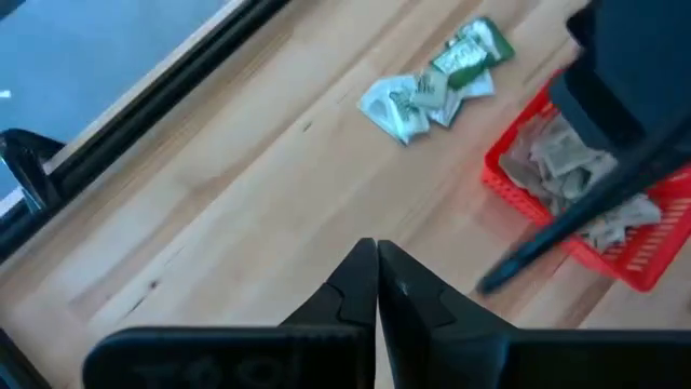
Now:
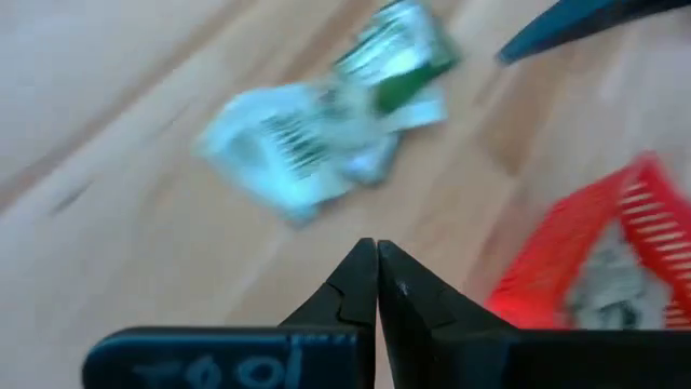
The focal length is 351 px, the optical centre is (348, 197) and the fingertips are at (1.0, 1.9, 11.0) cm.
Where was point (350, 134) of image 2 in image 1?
[434, 100]
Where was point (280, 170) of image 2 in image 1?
[395, 117]
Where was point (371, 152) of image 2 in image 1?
[446, 109]
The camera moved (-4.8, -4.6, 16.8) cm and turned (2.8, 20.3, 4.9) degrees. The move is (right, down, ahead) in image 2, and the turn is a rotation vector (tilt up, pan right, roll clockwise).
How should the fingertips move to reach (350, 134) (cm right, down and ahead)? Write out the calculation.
Same point in image 1: (434, 100)
Lens distortion: small
Corrected for the turn = (434, 100) rotated by (-2.8, -20.3, -4.9) degrees = (300, 118)
Disparity in x = 300 - 350 = -50 px
Pixels from centre = 300 - 348 = -48 px
Depth = (focal length * move right - pixels from centre * move ahead) / disparity = (351 * (-4.8) - (-48) * 16.8) / (-50) = (-1684.8 - (-806.4)) / (-50) = -878.4 / (-50) = 17.6 cm
Right of the camera = (x - centre x) * depth / focal length = (350 - 348) * 17.6 / 351 = 0.1 cm
Down from the camera = (y - centre y) * depth / focal length = (134 - 197) * 17.6 / 351 = -3.2 cm
Offset = (right, down, depth) - fingertips = (0.1, -3.2, 17.6) - (1.0, 1.9, 11.0) = (-0.9, -5.1, 6.6) cm
Is that point where the fingertips would close? no
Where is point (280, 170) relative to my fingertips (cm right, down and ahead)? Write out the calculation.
Same point in image 1: (395, 117)
Lens distortion: small
Corrected for the turn = (395, 117) rotated by (-2.8, -20.3, -4.9) degrees = (263, 135)
Disparity in y = 135 - 170 = -35 px
Pixels from centre = 135 - 197 = -62 px
Depth = (focal length * move down - pixels from centre * move ahead) / disparity = (351 * (-4.6) - (-62) * 16.8) / (-35) = (-1614.6 - (-1041.6)) / (-35) = -573 / (-35) = 16.4 cm
Right of the camera = (x - centre x) * depth / focal length = (280 - 348) * 16.4 / 351 = -3.2 cm
Down from the camera = (y - centre y) * depth / focal length = (170 - 197) * 16.4 / 351 = -1.3 cm
Offset = (right, down, depth) - fingertips = (-3.2, -1.3, 16.4) - (1.0, 1.9, 11.0) = (-4.2, -3.2, 5.4) cm
Is that point where the fingertips would close? no
